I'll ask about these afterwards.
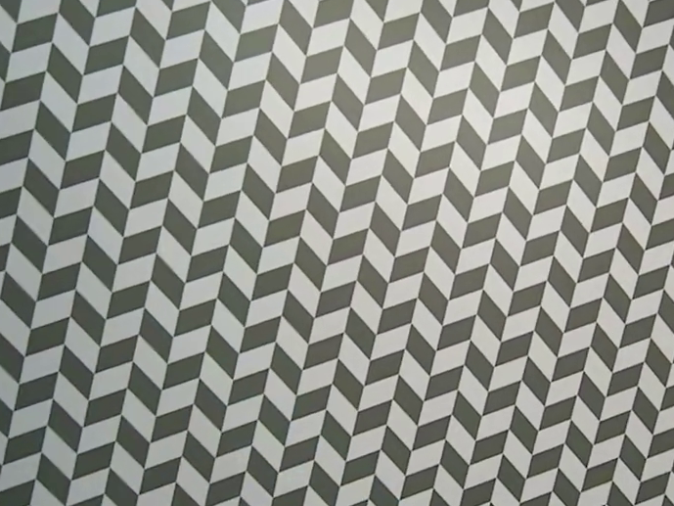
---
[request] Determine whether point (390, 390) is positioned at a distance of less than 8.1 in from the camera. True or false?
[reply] False
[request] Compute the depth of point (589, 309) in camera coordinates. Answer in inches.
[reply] 19.6 in
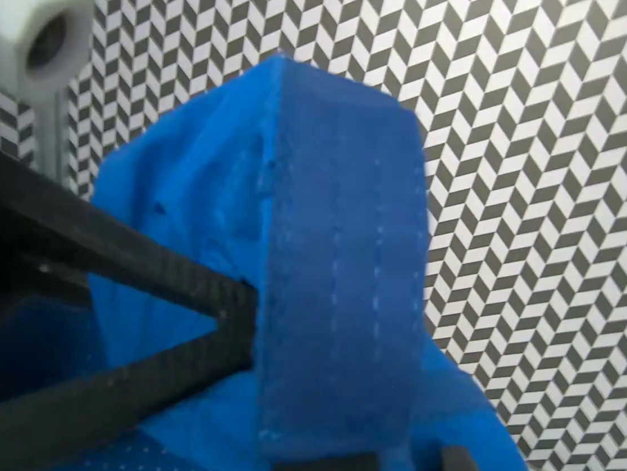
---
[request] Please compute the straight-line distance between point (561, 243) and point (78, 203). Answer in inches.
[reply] 19.6 in
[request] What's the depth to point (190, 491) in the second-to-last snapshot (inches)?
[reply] 20.3 in
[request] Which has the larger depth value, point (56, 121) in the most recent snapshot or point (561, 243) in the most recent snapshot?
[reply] Point (56, 121) in the most recent snapshot
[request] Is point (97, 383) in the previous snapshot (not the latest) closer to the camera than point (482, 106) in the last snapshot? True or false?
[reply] False
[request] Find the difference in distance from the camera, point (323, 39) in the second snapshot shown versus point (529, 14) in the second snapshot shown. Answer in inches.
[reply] 3.2 in
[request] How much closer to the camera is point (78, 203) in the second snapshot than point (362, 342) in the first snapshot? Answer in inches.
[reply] 16.6 in
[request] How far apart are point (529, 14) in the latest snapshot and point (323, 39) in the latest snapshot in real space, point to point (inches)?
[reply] 9.1 in
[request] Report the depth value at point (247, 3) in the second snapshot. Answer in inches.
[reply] 19.2 in
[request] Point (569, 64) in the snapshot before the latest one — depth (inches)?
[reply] 19.6 in
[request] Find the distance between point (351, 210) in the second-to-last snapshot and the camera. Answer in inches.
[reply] 20.0 in
